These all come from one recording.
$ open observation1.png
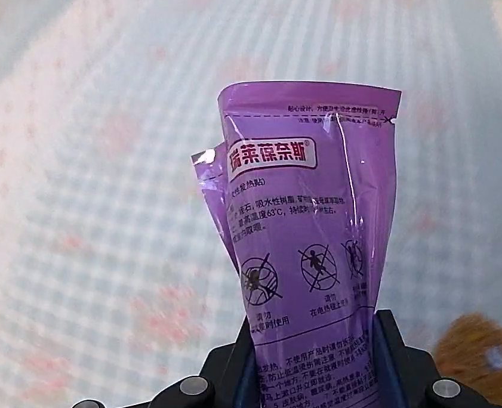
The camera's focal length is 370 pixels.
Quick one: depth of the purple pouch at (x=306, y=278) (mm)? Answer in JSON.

{"answer_mm": 92}

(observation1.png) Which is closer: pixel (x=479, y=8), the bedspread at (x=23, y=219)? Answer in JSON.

{"answer": "bedspread at (x=23, y=219)"}

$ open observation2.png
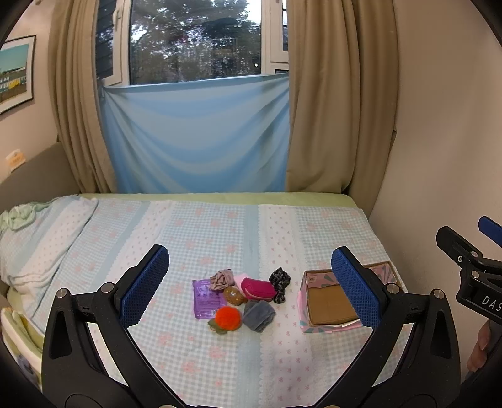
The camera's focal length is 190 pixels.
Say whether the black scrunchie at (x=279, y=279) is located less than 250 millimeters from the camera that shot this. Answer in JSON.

{"answer": false}

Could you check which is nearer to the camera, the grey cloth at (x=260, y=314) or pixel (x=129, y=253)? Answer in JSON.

{"answer": "grey cloth at (x=260, y=314)"}

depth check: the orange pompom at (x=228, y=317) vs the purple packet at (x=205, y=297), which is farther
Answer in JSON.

{"answer": "purple packet"}

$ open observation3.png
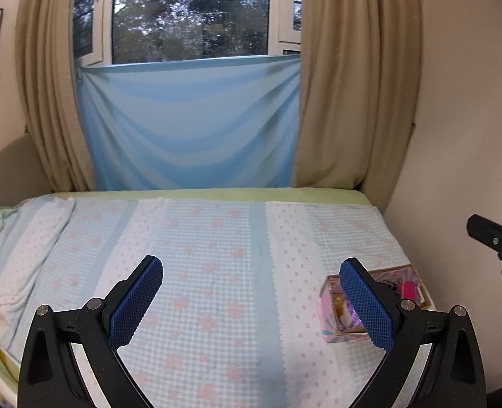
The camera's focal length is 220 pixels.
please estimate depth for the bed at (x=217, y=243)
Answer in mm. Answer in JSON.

{"answer_mm": 740}

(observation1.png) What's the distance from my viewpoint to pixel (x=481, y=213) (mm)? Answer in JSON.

{"answer_mm": 209}

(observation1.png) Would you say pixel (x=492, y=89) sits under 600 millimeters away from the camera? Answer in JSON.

{"answer": true}

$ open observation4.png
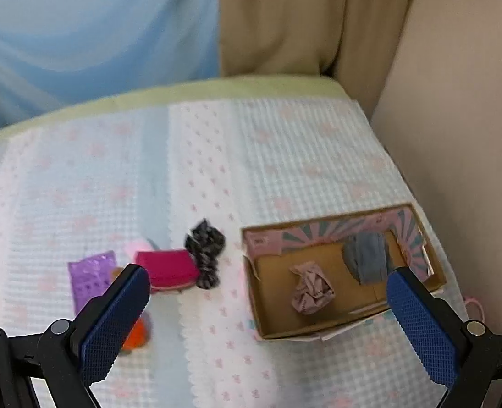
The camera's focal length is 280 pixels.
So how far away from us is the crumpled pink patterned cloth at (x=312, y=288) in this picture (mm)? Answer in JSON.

{"answer_mm": 398}

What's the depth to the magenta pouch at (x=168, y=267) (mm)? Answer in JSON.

{"answer_mm": 411}

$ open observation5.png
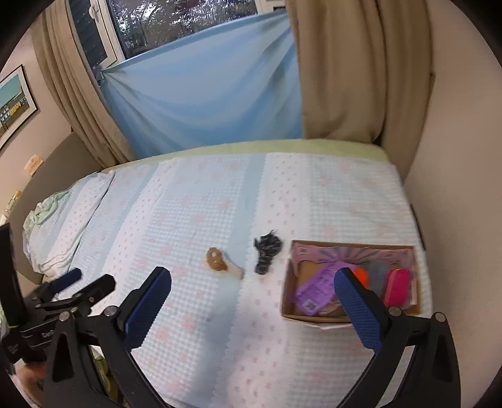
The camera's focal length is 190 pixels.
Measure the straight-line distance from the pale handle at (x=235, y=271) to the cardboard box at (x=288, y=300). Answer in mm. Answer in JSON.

{"answer_mm": 168}

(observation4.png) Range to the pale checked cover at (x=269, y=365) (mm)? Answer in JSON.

{"answer_mm": 380}

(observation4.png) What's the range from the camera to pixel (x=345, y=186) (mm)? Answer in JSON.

{"answer_mm": 566}

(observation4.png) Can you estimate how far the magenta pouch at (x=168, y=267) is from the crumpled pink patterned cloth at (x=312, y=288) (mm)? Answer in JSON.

{"answer_mm": 219}

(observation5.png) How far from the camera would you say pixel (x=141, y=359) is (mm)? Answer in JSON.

{"answer_mm": 347}

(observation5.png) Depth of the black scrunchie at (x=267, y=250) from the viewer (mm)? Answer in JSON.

{"answer_mm": 470}

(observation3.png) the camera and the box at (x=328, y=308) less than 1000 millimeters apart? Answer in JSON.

{"answer": true}

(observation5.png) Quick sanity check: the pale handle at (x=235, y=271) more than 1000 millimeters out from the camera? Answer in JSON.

{"answer": false}

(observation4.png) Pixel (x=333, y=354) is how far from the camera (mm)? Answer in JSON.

{"answer_mm": 384}

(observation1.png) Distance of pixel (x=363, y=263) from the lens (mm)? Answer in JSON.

{"answer_mm": 97}

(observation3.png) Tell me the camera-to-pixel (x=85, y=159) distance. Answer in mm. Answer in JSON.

{"answer_mm": 859}

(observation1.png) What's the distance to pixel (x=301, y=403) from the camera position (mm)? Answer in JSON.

{"answer_mm": 85}

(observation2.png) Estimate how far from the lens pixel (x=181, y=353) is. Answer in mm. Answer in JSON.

{"answer_mm": 365}

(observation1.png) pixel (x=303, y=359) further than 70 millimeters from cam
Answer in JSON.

{"answer": true}

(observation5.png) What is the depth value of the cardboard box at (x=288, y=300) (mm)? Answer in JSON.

{"answer_mm": 347}

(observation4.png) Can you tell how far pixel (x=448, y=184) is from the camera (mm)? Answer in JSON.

{"answer_mm": 590}

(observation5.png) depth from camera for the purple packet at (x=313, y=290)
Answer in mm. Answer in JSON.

{"answer_mm": 372}

